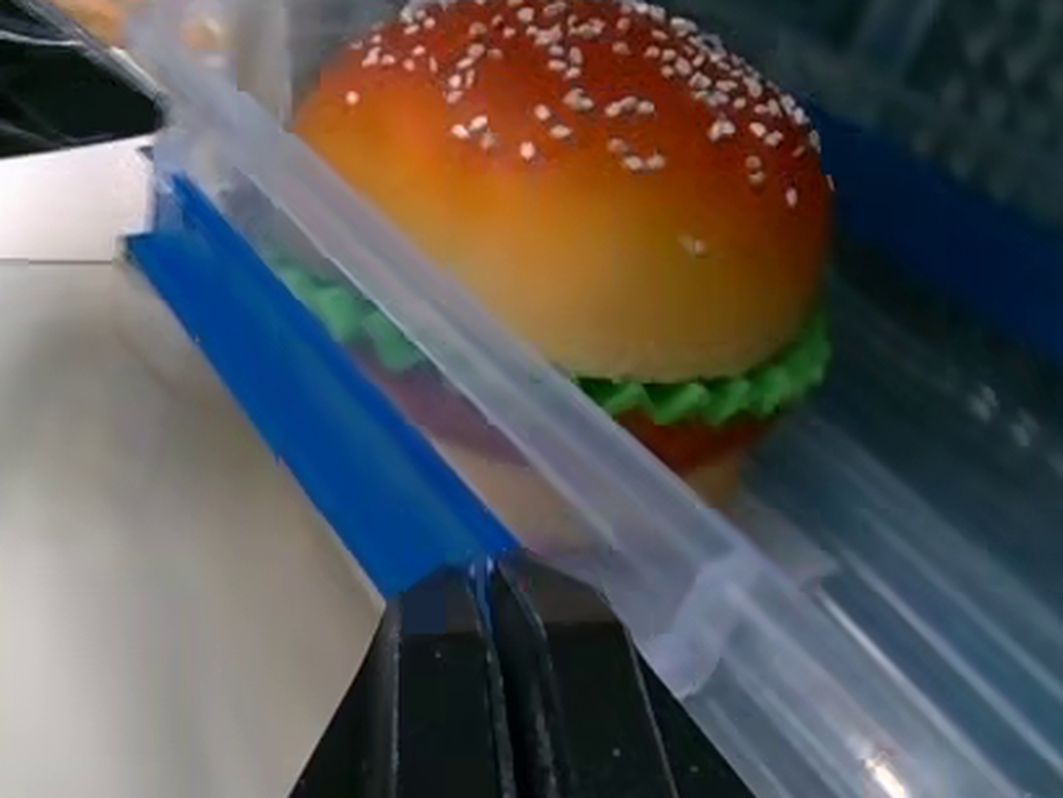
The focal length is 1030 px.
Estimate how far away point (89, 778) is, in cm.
18.5
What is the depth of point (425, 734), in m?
0.067
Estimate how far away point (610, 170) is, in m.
0.161
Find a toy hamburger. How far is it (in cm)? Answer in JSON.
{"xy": [629, 196], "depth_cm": 16.1}
